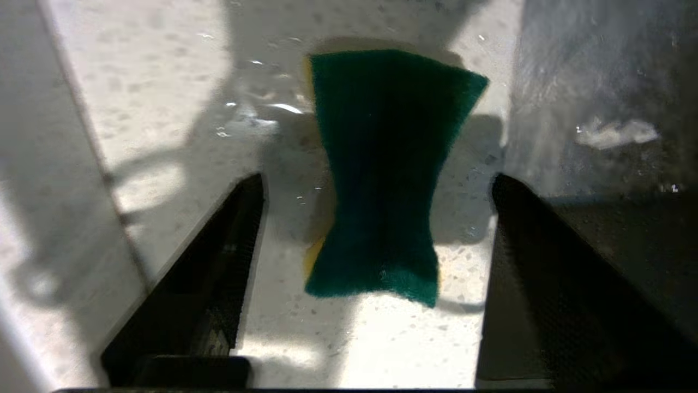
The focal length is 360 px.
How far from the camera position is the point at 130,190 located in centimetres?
14.4

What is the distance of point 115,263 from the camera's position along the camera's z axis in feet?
0.473

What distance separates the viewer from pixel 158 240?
15.4 cm

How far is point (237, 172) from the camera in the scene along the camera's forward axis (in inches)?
5.58

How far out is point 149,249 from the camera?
155 mm

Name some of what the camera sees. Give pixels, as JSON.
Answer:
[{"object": "sponge", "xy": [381, 180]}]

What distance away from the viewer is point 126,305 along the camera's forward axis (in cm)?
14.9
